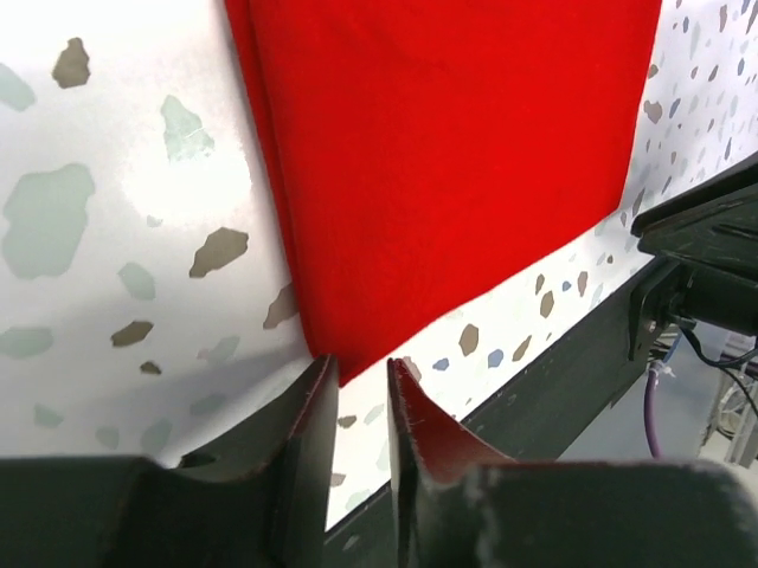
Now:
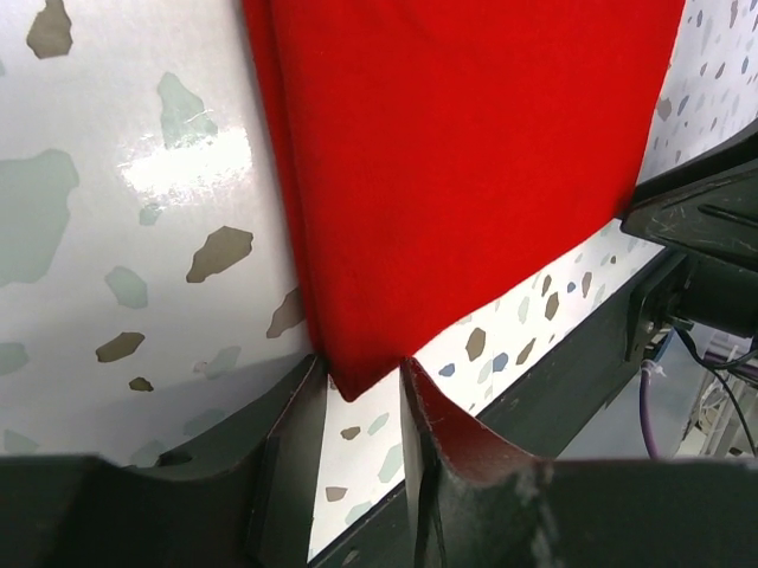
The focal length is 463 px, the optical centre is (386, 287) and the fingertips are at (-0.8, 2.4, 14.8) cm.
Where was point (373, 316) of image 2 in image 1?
[362, 309]
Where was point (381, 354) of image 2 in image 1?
[368, 346]
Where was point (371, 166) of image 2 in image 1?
[354, 173]
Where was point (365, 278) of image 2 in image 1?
[353, 274]
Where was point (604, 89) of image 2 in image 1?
[586, 95]
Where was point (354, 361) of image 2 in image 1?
[342, 353]
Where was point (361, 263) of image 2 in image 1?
[349, 260]
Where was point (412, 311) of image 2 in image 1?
[400, 306]
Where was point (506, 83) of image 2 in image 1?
[484, 93]
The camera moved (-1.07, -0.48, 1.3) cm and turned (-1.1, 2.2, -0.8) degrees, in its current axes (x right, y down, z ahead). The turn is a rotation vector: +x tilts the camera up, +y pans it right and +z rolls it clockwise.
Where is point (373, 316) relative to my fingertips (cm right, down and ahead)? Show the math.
Match in image 1: (362, 309)
Lens distortion: small
Without the rotation = (362, 309) rotated by (1.1, -2.2, 0.8) degrees = (344, 300)
Shift in x = 344 - 373 = -29 px
Pixels from centre = 344 - 386 = -42 px
Depth = (focal length · move right - pixels from centre · move ahead) / shift = (463 · (-1.07) - (-42) · 1.3) / (-29) = (-495.41 - (-54.6)) / (-29) = -440.81 / (-29) = 15.2 cm
Right of the camera = (x - centre x) · depth / focal length = (373 - 386) · 15.2 / 463 = -0.4 cm
Down from the camera = (y - centre y) · depth / focal length = (316 - 287) · 15.2 / 463 = 1.0 cm
Offset = (right, down, depth) - fingertips = (-0.4, 1.0, 15.2) - (-0.8, 2.4, 14.8) = (0.4, -1.4, 0.4) cm
Would the fingertips close on that exact spot? maybe
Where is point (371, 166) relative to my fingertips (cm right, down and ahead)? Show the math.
Match in image 1: (354, 173)
Lens distortion: small
Without the rotation = (354, 173) rotated by (1.1, -2.2, 0.8) degrees = (338, 163)
Shift in x = 338 - 371 = -33 px
Pixels from centre = 338 - 386 = -48 px
Depth = (focal length · move right - pixels from centre · move ahead) / shift = (463 · (-1.07) - (-48) · 1.3) / (-33) = (-495.41 - (-62.4)) / (-33) = -433.01 / (-33) = 13.1 cm
Right of the camera = (x - centre x) · depth / focal length = (371 - 386) · 13.1 / 463 = -0.4 cm
Down from the camera = (y - centre y) · depth / focal length = (166 - 287) · 13.1 / 463 = -3.4 cm
Offset = (right, down, depth) - fingertips = (-0.4, -3.4, 13.1) - (-0.8, 2.4, 14.8) = (0.4, -5.8, -1.7) cm
Would the fingertips close on that exact spot? no
